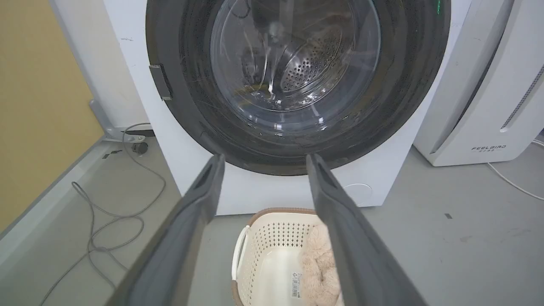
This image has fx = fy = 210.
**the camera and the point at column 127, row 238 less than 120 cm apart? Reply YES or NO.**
YES.

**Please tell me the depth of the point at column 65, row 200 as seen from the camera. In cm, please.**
79.1 cm.

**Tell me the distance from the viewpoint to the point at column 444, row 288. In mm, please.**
490 mm.

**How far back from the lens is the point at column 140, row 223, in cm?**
69.0 cm.

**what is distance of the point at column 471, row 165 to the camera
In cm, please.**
82.1 cm.

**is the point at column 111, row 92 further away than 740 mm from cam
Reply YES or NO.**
YES.

